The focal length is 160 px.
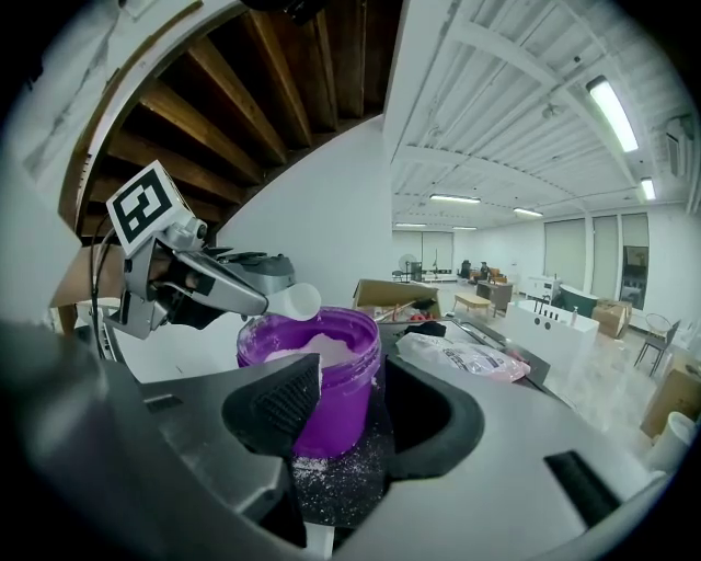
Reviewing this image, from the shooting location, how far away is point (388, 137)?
145.8 cm

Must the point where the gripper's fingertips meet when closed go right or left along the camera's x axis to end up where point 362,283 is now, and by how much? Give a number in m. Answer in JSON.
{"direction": "right", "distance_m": 0.070}

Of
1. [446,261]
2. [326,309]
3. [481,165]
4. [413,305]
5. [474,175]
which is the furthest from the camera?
[446,261]

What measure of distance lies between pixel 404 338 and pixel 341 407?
0.222m

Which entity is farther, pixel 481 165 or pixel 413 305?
pixel 481 165

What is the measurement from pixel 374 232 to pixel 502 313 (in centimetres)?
361.4

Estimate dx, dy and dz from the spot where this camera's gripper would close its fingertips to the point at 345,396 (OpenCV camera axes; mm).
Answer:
(1, 60, 27)

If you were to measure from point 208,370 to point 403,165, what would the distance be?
3210mm

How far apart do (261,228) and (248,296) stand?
1527mm

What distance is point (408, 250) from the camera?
4.439m

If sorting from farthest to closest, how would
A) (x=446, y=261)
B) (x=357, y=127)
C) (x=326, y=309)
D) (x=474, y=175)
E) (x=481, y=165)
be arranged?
(x=446, y=261)
(x=474, y=175)
(x=481, y=165)
(x=357, y=127)
(x=326, y=309)

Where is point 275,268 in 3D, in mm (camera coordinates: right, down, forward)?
(-486, -36, 1001)

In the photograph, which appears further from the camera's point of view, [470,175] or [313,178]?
[470,175]

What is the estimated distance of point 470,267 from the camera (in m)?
4.369

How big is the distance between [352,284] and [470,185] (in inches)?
131.31

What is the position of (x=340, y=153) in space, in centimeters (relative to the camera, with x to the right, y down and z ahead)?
(-10.7, -110.8, 132.4)

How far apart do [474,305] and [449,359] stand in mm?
3644

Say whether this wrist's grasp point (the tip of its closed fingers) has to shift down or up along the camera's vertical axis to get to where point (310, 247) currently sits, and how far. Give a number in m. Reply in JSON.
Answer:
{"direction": "up", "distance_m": 0.305}

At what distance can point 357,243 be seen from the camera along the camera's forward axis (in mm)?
1511

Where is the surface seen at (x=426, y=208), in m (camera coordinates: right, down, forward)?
(1.919, -1.692, 3.880)

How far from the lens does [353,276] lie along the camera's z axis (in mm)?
1563

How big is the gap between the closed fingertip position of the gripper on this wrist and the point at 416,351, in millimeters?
221

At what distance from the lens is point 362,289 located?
102.9cm

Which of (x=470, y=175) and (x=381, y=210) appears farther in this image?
(x=470, y=175)

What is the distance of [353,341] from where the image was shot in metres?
0.253

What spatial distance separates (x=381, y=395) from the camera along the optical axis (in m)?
0.265

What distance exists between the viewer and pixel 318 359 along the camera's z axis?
96mm
